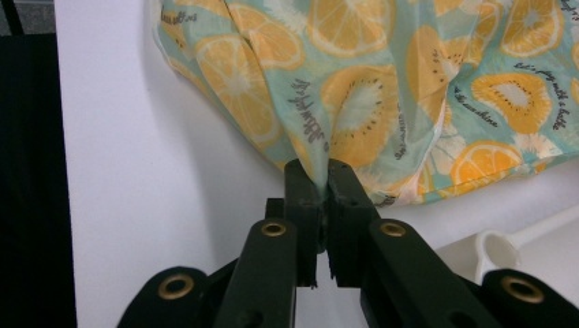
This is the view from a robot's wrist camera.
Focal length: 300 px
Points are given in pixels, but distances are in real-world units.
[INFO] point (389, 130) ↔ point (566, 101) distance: 14.9cm
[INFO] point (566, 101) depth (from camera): 17.6cm
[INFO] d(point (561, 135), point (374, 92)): 14.3cm
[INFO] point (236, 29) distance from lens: 10.8cm
